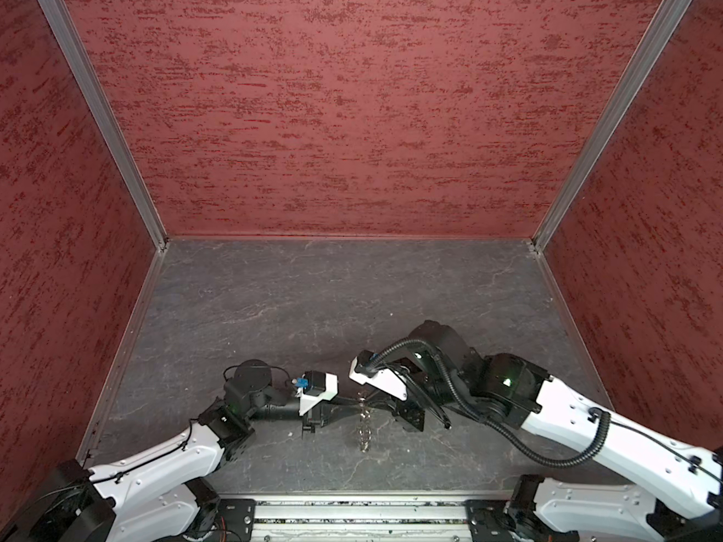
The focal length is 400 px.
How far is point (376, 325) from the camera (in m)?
1.043
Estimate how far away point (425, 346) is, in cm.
51.0
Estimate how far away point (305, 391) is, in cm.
60.9
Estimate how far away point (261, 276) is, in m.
1.146
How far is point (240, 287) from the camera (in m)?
1.121
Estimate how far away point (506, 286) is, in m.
1.136
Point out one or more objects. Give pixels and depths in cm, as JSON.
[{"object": "aluminium front rail", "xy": [448, 518], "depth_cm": 76.7}]
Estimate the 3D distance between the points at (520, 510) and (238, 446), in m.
0.472
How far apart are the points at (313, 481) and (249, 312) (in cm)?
45.3
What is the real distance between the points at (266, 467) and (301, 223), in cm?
69.7
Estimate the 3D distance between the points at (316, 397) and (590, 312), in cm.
83.2
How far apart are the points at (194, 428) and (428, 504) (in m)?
0.491
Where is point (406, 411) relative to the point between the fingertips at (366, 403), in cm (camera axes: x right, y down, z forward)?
5.2, -1.7, -9.0
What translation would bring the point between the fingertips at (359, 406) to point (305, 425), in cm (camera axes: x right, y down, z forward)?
-9.1, 1.3, -5.6
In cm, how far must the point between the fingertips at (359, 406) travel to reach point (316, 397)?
11.5
